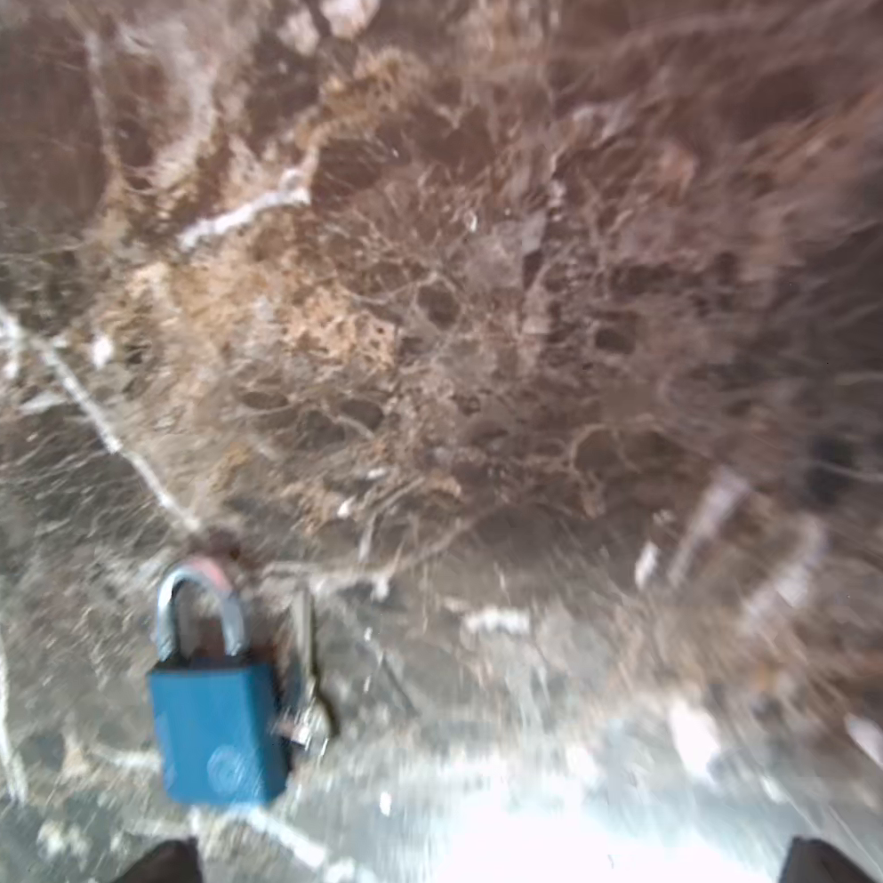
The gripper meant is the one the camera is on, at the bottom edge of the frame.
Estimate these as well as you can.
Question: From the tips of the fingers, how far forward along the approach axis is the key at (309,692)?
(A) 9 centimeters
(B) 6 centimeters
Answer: (B)

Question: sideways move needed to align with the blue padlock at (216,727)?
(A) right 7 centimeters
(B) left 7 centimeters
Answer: (B)

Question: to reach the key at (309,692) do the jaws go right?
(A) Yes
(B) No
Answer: (B)

